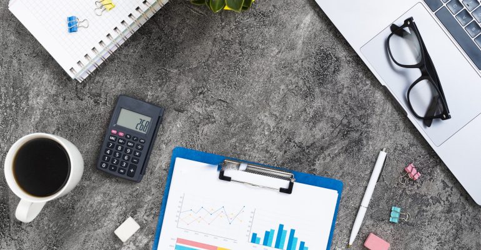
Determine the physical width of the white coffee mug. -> 3.3 inches
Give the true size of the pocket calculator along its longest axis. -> 4.1 inches
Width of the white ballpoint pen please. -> 0.4 inches
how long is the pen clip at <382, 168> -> 1.7 inches
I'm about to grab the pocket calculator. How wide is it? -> 2.5 inches
